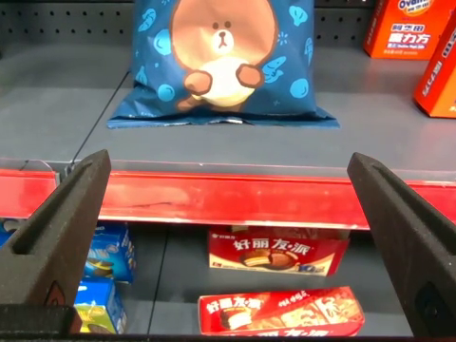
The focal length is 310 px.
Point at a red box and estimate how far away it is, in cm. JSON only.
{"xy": [307, 313], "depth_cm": 47.0}
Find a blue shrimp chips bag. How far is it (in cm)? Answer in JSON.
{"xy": [222, 66], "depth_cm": 26.0}
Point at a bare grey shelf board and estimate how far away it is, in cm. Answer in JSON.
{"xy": [190, 280], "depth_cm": 61.5}
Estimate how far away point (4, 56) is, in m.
0.436
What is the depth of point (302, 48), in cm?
27.4
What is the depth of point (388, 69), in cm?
40.7
